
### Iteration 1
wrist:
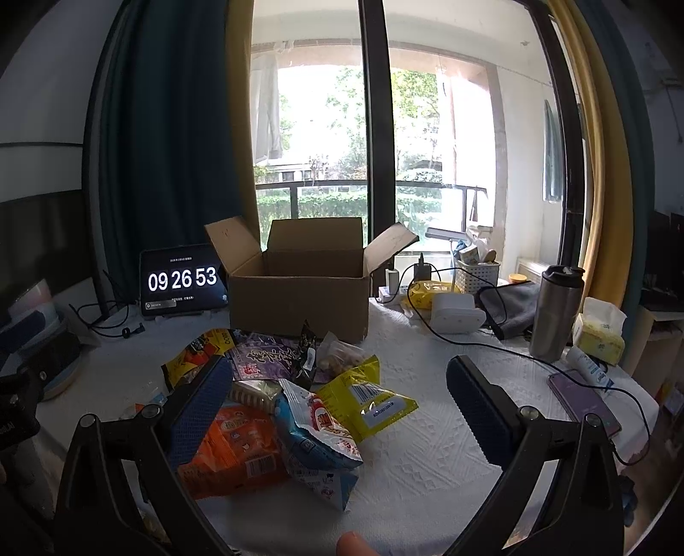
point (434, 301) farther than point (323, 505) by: 307 mm

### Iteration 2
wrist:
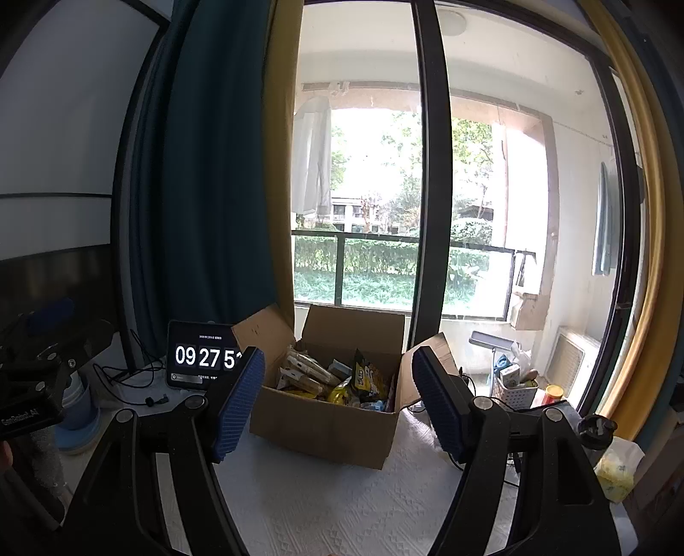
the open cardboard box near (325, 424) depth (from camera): 407 mm
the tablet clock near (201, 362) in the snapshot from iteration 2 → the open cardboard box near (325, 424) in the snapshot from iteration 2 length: 358 mm
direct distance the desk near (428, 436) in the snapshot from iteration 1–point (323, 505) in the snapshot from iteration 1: 152 mm
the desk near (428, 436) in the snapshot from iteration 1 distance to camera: 270 mm
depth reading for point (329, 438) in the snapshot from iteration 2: 405 mm
